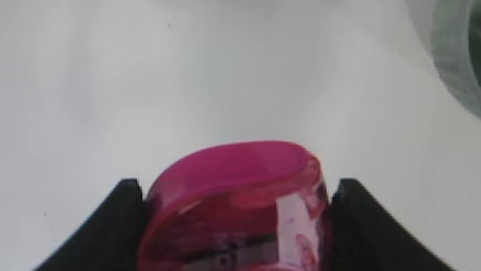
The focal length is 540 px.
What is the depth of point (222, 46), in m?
0.262
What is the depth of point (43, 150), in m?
0.273
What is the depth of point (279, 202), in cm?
10.4
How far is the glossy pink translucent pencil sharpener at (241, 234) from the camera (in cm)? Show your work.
Actual size: about 3.8 cm
Endpoints: (145, 234), (331, 234)
Apparent size = 331 - 145 = 186 px
Depth = focal length * actual size / apparent size = 540 * 3.8 / 186 = 11.0 cm
